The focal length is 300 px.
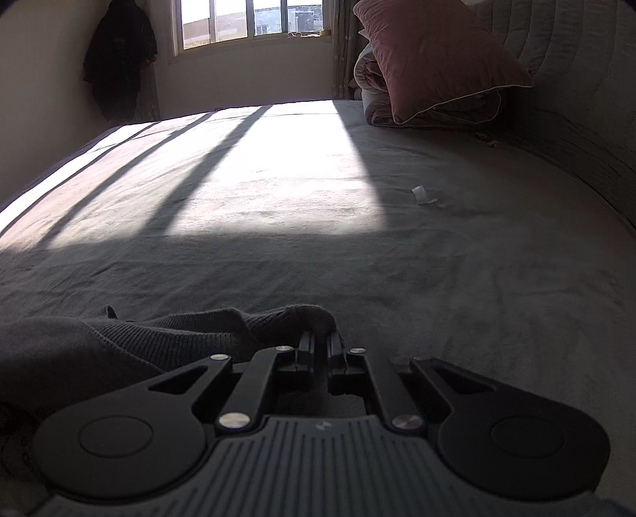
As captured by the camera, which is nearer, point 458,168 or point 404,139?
point 458,168

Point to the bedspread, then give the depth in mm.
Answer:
(477, 278), 276 mm

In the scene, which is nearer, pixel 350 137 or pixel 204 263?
pixel 204 263

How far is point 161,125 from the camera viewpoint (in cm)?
118.8

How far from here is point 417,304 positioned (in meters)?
0.252

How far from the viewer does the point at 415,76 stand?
2.004 ft

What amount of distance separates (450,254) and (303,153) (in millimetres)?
410

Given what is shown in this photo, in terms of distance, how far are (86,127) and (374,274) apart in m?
2.438

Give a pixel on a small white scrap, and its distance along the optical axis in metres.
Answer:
[423,196], 0.411 metres

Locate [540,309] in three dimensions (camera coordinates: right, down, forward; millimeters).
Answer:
(218, 45, 234)

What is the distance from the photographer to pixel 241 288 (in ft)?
0.897

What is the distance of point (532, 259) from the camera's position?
297 mm

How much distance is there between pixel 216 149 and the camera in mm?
684

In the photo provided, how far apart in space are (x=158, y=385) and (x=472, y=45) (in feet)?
2.741

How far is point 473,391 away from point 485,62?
76.7cm

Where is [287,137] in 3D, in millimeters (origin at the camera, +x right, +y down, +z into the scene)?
(-88, -329, 717)

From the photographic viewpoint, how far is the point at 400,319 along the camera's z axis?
0.238 metres

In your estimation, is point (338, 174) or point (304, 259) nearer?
point (304, 259)

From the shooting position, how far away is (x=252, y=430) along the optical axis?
5.5 centimetres
